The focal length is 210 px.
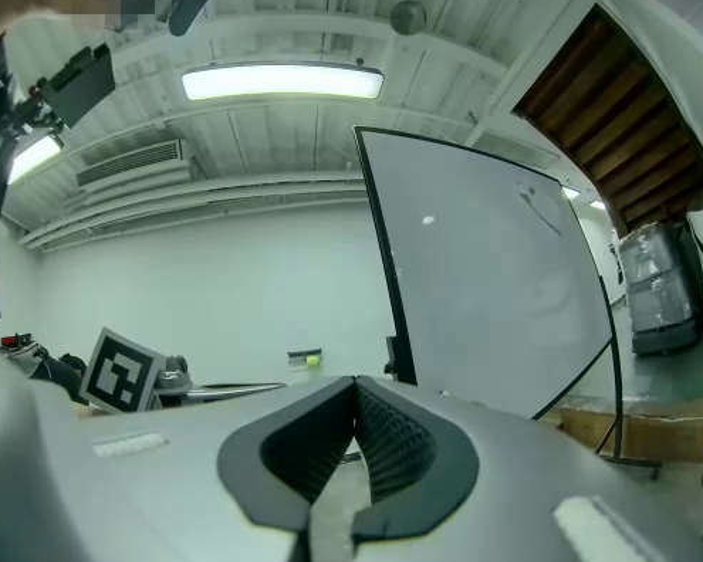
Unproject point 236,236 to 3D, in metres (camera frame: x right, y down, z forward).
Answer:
(-1.213, -0.464, 2.081)

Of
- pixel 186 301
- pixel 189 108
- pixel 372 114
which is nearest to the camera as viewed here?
pixel 189 108

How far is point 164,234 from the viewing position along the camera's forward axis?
6.475 ft

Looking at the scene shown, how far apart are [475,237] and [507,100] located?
1723 millimetres

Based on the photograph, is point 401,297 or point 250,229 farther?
point 250,229

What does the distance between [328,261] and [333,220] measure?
480mm

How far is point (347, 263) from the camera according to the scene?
7.068 feet

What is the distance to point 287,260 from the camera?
209.0 cm

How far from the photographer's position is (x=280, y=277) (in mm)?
2033

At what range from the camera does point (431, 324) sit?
1.384 ft

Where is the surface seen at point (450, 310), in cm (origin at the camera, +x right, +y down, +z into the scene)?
(21.7, 6.5, 44.2)

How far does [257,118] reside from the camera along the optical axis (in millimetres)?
1433

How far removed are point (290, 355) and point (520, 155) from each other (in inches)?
128.34

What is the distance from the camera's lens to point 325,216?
7.437ft

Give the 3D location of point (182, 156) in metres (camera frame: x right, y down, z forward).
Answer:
(-1.409, -1.016, 1.354)

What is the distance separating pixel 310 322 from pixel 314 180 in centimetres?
135.5

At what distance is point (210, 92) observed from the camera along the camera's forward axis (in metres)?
0.872

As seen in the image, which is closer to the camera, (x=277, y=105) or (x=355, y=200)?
(x=277, y=105)

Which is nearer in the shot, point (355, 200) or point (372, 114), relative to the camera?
point (372, 114)

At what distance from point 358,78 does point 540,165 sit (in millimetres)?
2596

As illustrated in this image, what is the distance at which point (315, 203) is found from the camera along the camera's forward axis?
2174 millimetres

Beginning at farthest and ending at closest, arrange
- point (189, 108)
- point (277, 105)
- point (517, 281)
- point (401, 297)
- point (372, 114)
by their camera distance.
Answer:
point (372, 114) > point (277, 105) > point (189, 108) > point (517, 281) > point (401, 297)

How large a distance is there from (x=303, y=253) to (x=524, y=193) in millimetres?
1872
